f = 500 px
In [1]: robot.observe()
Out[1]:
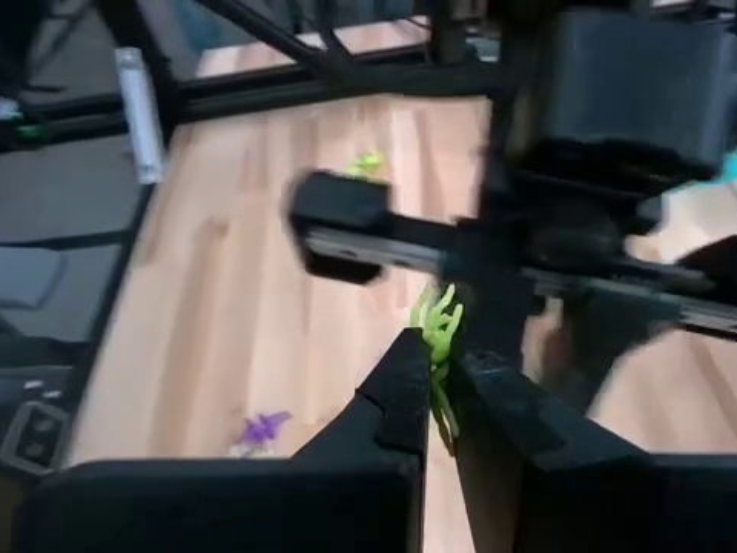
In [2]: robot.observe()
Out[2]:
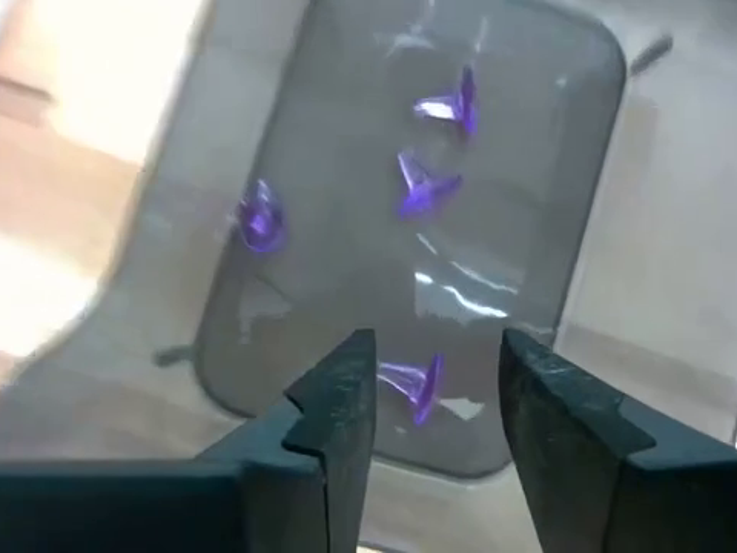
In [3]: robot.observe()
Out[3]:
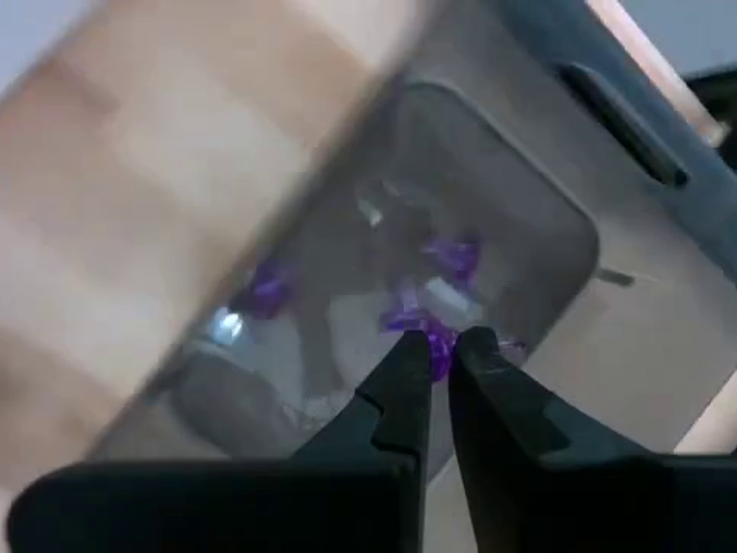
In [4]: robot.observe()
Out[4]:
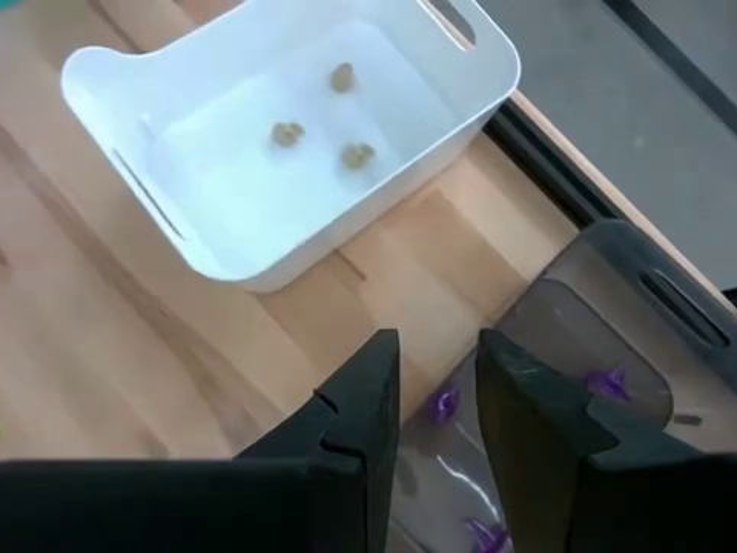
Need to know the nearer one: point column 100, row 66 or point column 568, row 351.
point column 100, row 66
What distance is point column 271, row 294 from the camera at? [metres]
0.299
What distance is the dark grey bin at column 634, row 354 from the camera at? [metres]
0.299
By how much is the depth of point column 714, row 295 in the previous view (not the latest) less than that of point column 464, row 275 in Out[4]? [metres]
0.080
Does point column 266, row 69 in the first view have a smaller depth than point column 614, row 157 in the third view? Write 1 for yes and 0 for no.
0
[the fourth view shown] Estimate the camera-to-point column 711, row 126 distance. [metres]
1.323
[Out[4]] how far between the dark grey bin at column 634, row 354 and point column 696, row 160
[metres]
1.292
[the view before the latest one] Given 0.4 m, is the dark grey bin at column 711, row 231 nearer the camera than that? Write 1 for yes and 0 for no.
1
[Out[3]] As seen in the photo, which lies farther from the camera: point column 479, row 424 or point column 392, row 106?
point column 392, row 106
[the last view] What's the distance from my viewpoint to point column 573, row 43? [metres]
1.357
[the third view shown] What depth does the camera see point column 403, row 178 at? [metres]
0.201
